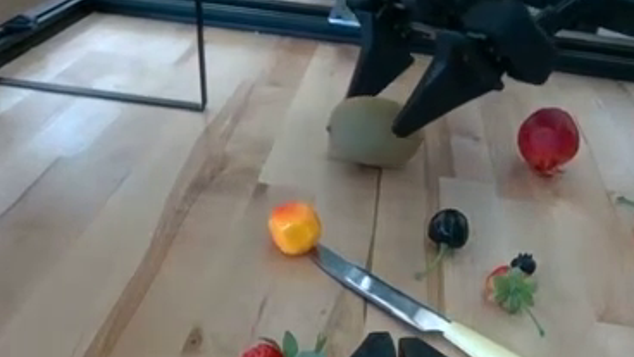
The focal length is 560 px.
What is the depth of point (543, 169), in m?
0.444
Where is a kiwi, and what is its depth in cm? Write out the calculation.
Pixel: (374, 131)
Endpoints: (328, 124), (422, 139)
Size in the image = √((422 - 328)² + (139 - 124)²) = 95 px
Physical size ≈ 7.1 cm
Depth = focal length × physical size / size in the image = 560 × 7.1 / 95 = 41.9 cm
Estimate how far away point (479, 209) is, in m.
0.398
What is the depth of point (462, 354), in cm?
28.6
